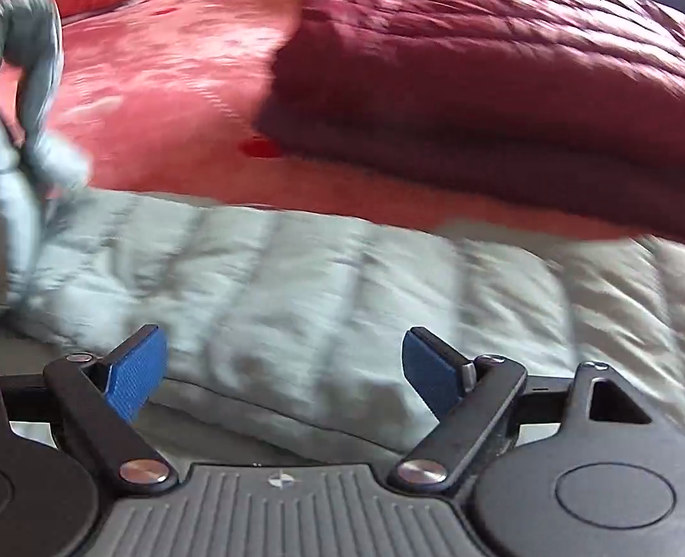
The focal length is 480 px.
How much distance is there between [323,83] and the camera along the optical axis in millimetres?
321

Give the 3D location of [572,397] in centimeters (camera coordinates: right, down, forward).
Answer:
(4.3, 2.3, 7.9)

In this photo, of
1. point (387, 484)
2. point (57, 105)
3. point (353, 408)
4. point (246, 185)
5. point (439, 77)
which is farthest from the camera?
point (57, 105)

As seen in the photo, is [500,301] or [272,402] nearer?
[272,402]

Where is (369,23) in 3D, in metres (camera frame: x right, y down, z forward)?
(0.024, -0.188, 0.315)

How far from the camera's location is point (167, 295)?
0.677 ft

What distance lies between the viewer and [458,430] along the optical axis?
0.240 feet

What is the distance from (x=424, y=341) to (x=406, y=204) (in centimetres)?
22.6

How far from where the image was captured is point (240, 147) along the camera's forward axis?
0.396 m

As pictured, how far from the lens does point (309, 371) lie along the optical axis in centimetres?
17.9

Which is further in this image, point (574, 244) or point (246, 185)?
point (246, 185)

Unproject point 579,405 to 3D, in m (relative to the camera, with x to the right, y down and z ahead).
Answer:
(0.043, 0.024, 0.076)

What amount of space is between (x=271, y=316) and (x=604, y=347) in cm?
14.8

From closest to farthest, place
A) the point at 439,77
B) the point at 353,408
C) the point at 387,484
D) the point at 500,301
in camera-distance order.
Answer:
the point at 387,484 < the point at 353,408 < the point at 500,301 < the point at 439,77

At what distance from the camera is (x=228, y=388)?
0.169 m

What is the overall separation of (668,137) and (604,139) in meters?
0.052

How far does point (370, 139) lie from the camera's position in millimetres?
353

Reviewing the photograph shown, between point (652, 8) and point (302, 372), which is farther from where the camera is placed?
point (652, 8)

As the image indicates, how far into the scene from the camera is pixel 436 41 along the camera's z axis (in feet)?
0.964

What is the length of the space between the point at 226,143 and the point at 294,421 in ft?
1.007

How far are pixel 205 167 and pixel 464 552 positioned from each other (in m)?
0.366

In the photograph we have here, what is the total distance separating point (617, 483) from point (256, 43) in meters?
0.742

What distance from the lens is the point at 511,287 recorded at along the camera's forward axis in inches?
8.58
